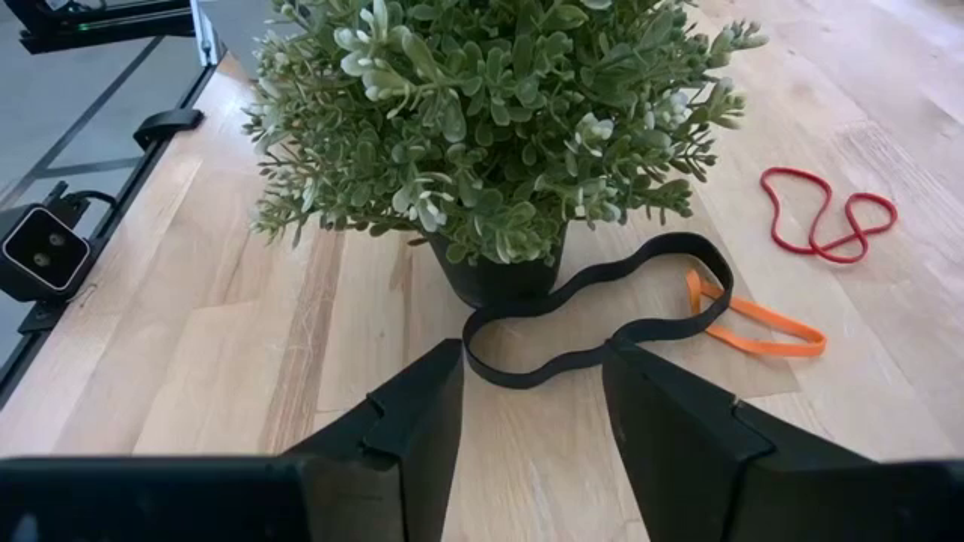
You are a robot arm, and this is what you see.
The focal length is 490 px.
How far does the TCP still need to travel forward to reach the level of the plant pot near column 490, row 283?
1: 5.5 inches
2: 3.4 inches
1
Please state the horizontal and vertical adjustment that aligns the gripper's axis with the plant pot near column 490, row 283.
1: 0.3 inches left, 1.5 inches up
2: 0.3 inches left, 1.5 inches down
2
